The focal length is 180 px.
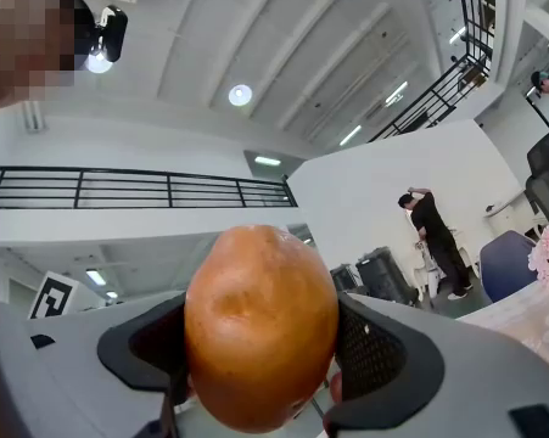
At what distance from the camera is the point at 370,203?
3210mm

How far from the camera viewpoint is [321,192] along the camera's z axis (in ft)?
13.01

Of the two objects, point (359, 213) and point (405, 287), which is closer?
point (405, 287)

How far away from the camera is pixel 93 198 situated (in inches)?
78.19

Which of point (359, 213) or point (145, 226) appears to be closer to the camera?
point (145, 226)

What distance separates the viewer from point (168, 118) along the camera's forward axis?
3543mm

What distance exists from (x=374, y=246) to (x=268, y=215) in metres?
2.08

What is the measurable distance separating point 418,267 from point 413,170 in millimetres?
1548

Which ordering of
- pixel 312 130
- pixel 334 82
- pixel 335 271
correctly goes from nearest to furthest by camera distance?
pixel 335 271 < pixel 334 82 < pixel 312 130

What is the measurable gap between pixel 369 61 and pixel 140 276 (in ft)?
30.53

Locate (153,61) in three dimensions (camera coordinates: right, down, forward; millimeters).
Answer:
(-2688, -3552, 2793)

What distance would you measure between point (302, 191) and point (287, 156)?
201.2 centimetres

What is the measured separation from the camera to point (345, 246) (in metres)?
3.58

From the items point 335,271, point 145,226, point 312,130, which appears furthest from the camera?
point 312,130

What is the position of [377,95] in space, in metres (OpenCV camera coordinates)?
(4.070, -4.655, 5.725)

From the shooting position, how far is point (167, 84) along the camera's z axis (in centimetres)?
345.5

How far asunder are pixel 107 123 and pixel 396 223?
227.05 inches

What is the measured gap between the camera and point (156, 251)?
3.06 m

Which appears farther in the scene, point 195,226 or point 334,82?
point 334,82

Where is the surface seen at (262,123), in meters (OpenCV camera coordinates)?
(-0.384, -3.245, 5.744)

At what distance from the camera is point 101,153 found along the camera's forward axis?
2.30 metres

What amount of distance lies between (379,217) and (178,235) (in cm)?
333.3

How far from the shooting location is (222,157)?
400.0cm
